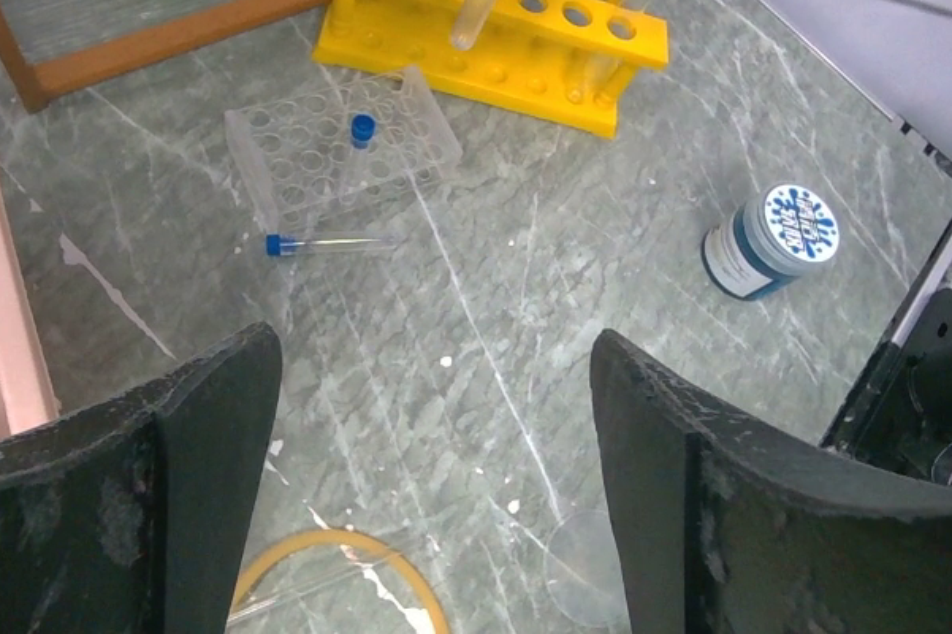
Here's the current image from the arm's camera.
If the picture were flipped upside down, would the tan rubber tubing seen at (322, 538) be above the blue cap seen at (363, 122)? Yes.
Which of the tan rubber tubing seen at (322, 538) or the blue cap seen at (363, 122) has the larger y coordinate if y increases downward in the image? The tan rubber tubing.
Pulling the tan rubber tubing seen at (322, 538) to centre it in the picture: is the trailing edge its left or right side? Left.
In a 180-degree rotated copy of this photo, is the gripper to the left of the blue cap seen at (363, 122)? Yes.
